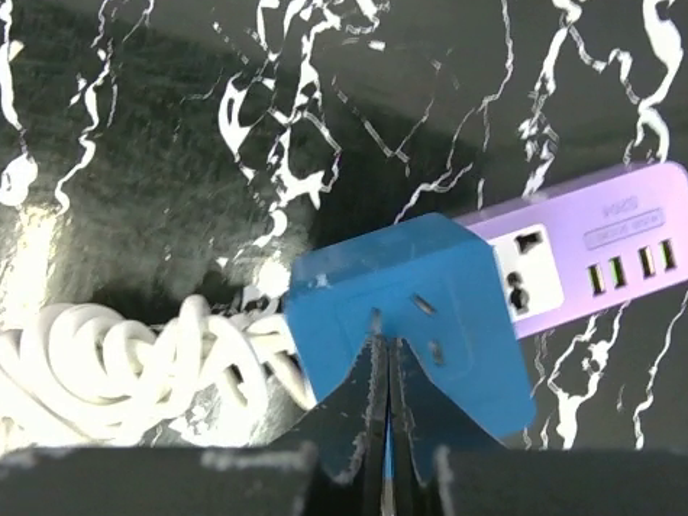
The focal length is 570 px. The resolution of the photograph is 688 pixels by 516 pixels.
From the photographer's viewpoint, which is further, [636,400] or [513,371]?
[636,400]

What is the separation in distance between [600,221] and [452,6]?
10.5 cm

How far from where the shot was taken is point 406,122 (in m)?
0.24

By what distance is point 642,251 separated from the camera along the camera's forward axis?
213mm

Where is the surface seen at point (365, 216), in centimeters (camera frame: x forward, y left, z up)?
(24.2, -1.0, 1.7)

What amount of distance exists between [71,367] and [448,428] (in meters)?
0.16

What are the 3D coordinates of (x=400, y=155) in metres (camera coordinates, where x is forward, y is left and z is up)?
(0.238, -0.024, 0.043)

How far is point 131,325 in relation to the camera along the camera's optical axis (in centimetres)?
21.6

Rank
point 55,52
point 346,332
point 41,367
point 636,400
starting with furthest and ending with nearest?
point 636,400
point 55,52
point 41,367
point 346,332

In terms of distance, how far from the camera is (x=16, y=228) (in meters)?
0.24

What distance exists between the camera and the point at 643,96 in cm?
23.7

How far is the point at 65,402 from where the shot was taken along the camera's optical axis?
0.20 meters

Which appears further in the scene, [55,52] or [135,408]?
[55,52]

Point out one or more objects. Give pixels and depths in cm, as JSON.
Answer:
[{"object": "blue block", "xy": [432, 297], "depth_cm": 15.4}]

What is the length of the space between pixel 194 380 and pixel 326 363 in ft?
0.26

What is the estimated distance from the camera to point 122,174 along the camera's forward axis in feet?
0.78

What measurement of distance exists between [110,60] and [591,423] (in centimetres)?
26.1

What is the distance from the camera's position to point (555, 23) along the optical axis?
23.2cm
